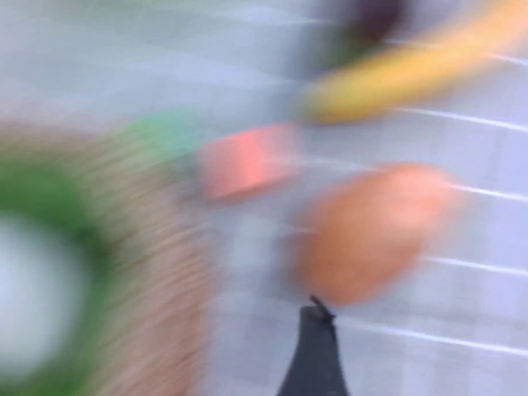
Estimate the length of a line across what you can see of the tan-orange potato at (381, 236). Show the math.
Actual size: about 5.8 cm
Edge pixels: (343, 185), (408, 272)
Apparent size = sqrt((408 - 343)^2 + (272 - 185)^2) = 109 px
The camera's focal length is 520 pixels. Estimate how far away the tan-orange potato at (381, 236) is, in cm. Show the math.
Distance from the camera = focal length * actual size / apparent size = 520 * 5.8 / 109 = 27.7 cm
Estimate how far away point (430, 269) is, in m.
0.323
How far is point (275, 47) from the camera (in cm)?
37.5
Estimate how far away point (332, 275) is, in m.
0.280
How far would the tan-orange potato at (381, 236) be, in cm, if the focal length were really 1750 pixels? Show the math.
Distance from the camera = focal length * actual size / apparent size = 1750 * 5.8 / 109 = 93.1 cm
